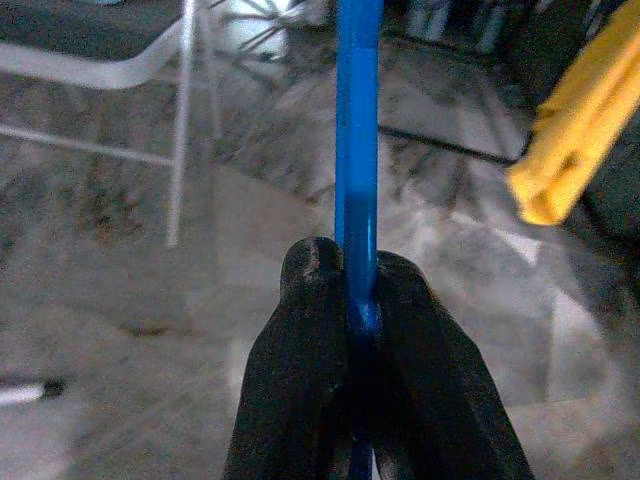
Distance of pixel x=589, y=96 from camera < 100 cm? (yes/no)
Yes.

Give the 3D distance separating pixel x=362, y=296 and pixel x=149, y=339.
72.5 cm.

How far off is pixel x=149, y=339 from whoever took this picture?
70.7 cm.

